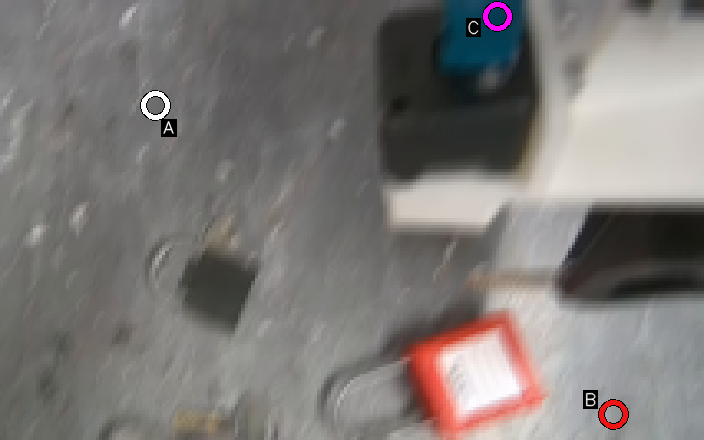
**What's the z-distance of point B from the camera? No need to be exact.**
Roughly 278 mm.

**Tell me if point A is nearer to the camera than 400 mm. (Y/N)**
Y

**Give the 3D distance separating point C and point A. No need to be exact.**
It's about 205 mm.

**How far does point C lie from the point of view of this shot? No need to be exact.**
The depth is 115 mm.

